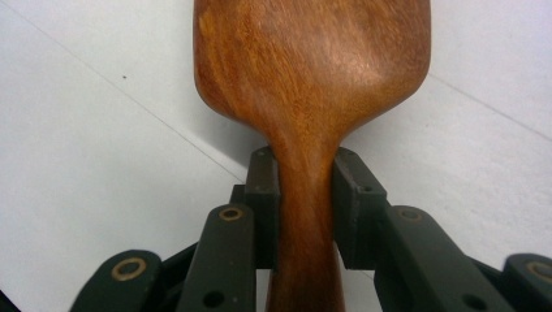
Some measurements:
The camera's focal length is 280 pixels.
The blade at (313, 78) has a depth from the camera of 7.9 cm.
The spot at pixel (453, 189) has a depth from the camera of 12.3 cm.
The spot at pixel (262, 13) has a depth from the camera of 7.9 cm.
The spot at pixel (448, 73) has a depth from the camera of 13.3 cm.
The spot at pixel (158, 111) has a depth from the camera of 14.6 cm.
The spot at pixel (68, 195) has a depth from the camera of 14.1 cm.
